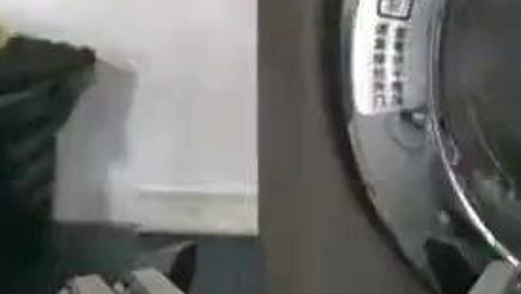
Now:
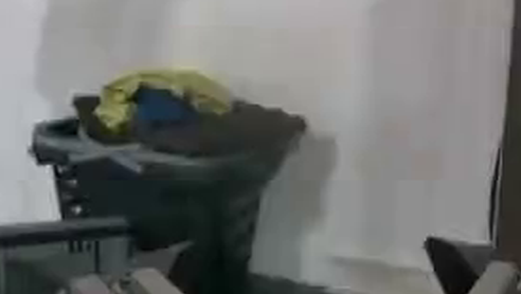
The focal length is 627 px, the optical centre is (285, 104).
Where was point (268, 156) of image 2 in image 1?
[55, 94]
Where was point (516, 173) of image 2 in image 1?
[271, 86]
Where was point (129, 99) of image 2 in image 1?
out of view
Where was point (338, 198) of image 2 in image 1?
[141, 131]
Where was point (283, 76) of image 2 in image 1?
[67, 5]
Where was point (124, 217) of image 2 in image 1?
out of view
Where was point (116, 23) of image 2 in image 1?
out of view
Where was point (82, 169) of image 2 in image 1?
out of view
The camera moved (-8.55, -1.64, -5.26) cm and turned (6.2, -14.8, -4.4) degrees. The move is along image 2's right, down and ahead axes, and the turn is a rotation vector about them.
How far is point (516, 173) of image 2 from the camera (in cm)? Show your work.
Same point in image 1: (271, 86)
Lens distortion: small
Corrected for the turn = (271, 86) rotated by (-6.2, 14.8, 4.4) degrees = (435, 160)
Shift in x = 435 - 516 = -81 px
Pixels from centre = 435 - 285 = 150 px
Depth = (focal length * move right - pixels from centre * move ahead) / shift = (627 * (-8.55) - 150 * (-5.26)) / (-81) = (-5360.85 - (-789)) / (-81) = -4571.85 / (-81) = 56.4 cm
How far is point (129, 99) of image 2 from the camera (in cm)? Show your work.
Same point in image 1: out of view, so can't triangulate
Depth by eye ≈ 116.2 cm
